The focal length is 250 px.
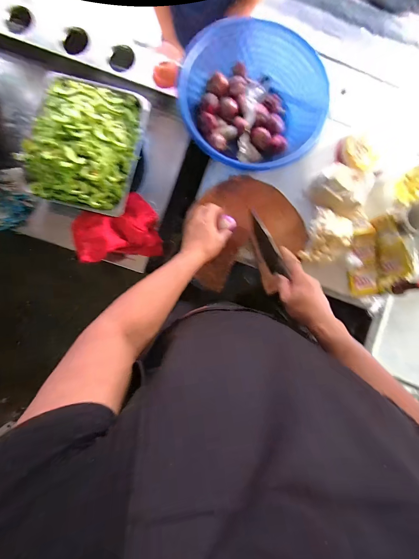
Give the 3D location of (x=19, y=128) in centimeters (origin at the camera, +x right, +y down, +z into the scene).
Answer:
(-52.1, -41.3, 68.9)

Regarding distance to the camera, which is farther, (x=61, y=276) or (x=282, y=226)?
(x=61, y=276)

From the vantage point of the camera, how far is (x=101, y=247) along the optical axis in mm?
635

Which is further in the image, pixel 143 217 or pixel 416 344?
pixel 416 344

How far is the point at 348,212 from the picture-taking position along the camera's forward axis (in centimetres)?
65.7

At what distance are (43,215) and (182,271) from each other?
49.1cm

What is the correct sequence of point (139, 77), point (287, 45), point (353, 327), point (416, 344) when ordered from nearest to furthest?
point (287, 45)
point (139, 77)
point (416, 344)
point (353, 327)

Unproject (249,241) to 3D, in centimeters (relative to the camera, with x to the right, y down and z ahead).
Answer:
(11.0, -10.3, 68.4)

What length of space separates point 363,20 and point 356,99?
590 mm

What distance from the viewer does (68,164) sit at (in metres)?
0.56

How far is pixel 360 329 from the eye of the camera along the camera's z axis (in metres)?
0.86

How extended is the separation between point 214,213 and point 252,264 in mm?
179

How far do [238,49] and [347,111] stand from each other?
1668 mm

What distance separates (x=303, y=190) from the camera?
27.17 inches

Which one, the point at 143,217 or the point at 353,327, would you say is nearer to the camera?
the point at 143,217

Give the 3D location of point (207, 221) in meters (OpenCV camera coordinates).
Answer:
(-0.005, -0.128, 0.559)

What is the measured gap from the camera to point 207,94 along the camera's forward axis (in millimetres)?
650

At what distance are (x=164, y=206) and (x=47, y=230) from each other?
339 mm

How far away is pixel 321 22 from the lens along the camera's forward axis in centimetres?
195.9

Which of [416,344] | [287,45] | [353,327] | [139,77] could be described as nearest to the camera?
[287,45]

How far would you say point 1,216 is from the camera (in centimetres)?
66.2

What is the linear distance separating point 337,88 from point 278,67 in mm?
1879

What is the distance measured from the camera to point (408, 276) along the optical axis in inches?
25.42
